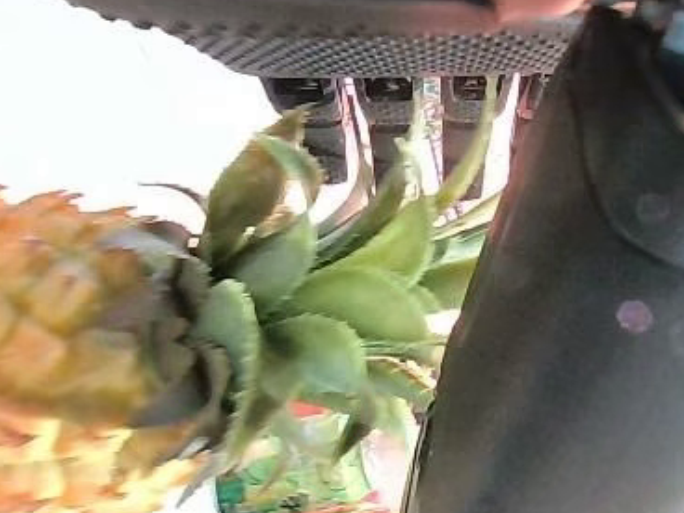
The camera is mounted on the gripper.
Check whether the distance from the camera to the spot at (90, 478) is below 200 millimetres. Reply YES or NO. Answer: YES.
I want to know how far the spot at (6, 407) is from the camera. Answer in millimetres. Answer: 114 millimetres.
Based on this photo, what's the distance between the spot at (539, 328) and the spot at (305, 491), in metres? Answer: 0.380 metres.
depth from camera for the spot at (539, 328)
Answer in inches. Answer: 2.3 inches.
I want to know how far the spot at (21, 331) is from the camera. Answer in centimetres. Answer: 11.7 centimetres.
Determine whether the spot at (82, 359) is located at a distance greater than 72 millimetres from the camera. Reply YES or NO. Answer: YES.
